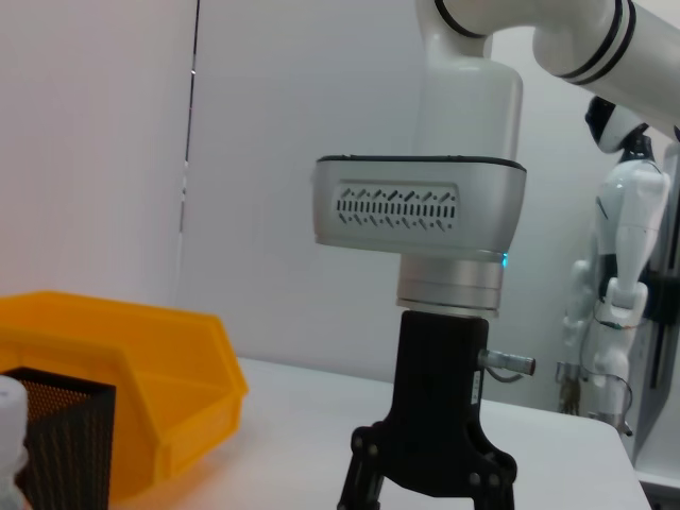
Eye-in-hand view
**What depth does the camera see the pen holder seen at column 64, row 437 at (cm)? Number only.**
34.7

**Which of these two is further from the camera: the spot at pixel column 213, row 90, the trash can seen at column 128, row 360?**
spot at pixel column 213, row 90

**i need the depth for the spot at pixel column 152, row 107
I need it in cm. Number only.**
82.3

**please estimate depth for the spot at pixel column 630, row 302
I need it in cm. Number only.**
178.4

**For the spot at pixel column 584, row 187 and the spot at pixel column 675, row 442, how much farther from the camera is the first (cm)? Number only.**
41.4

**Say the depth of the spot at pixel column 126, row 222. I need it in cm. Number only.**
80.5

